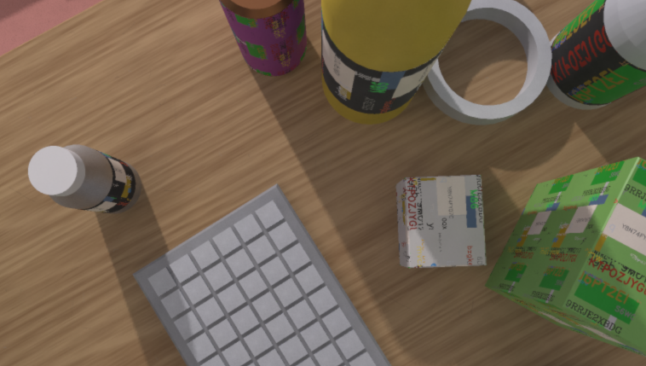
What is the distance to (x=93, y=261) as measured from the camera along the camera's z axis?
18.68 inches

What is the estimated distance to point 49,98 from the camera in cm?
48.7

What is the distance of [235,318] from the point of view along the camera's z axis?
0.454 metres

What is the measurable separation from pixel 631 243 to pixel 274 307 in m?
0.246

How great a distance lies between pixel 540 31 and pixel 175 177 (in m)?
0.303

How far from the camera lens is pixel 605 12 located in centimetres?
38.1

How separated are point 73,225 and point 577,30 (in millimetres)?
400

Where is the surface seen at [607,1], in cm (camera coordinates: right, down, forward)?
(17.6, -11.2, 38.2)

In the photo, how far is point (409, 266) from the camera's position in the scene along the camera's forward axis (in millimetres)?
421

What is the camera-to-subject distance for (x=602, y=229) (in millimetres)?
324

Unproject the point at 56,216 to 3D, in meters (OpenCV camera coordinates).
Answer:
(-0.210, 0.026, 0.478)

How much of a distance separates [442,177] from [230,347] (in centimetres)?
19.9

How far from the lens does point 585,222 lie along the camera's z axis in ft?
1.143

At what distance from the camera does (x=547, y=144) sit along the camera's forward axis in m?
0.484

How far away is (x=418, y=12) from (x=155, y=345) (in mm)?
328

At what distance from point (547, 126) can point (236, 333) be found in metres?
0.290

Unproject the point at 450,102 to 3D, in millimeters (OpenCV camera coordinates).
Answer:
(96, -60, 462)

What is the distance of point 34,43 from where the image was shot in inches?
19.33
